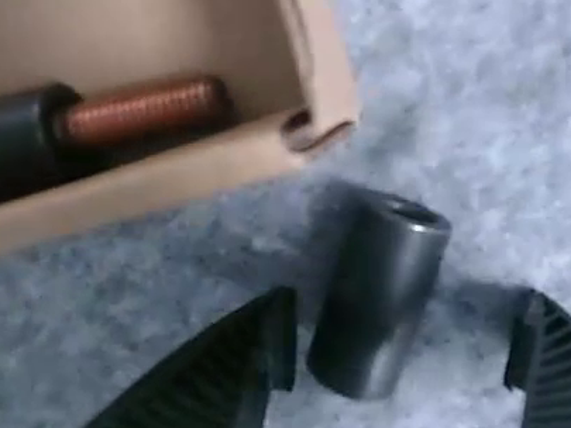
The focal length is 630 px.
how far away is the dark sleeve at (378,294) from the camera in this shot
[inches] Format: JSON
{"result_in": 4.4}
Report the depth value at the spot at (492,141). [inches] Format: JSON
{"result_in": 4.4}
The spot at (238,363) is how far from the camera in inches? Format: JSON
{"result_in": 4.1}
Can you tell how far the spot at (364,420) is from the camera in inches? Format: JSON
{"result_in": 5.2}
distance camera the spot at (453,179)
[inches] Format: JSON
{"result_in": 4.5}
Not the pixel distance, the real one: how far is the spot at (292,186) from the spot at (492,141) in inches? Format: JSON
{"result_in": 1.5}
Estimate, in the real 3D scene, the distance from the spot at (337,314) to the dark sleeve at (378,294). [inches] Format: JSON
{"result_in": 0.4}
